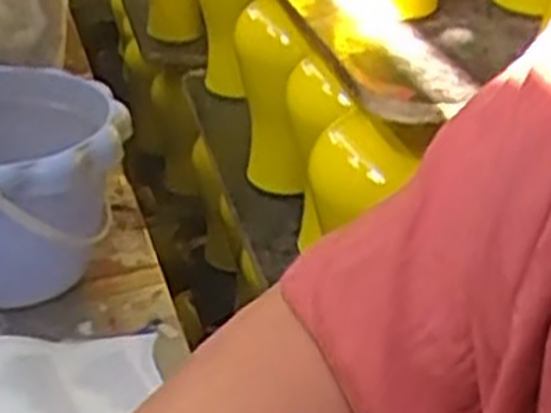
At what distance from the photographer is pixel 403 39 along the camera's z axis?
2.135 feet

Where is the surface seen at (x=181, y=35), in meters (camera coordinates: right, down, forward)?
(-0.135, -0.245, 1.427)

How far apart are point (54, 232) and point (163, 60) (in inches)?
33.27

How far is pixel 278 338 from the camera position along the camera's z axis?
1.152ft

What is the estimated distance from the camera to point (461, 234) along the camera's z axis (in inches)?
11.75

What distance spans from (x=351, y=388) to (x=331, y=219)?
34.2 cm

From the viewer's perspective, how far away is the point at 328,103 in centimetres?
78.9

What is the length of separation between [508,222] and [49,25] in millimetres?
686

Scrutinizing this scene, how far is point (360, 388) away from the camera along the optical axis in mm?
335

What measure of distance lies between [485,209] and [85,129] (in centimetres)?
44.0

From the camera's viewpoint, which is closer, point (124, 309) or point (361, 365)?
point (361, 365)

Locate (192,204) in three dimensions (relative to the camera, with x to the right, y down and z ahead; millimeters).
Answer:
(-120, -3, 1444)

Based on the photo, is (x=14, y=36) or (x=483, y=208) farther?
(x=14, y=36)

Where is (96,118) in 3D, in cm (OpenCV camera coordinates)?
(-12.0, -5.9, 66.6)

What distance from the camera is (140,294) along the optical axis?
0.662 m

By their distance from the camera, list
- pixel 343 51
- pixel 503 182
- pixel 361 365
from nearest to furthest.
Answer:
pixel 503 182 → pixel 361 365 → pixel 343 51

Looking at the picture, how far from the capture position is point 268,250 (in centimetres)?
86.3

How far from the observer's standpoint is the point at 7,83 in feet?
2.275

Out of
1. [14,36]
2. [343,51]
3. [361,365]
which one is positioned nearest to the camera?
[361,365]

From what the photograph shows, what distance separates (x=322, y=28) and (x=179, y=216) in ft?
2.603

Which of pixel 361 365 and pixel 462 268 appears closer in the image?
pixel 462 268

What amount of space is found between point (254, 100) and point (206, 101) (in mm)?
283

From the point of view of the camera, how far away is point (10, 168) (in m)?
0.555
